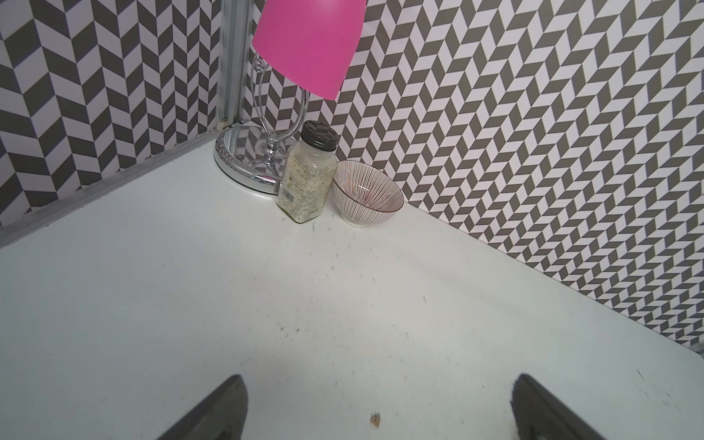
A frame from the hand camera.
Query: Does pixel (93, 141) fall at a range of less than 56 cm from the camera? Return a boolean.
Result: true
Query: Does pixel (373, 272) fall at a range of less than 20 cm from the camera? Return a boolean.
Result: false
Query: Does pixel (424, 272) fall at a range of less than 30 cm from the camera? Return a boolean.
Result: false
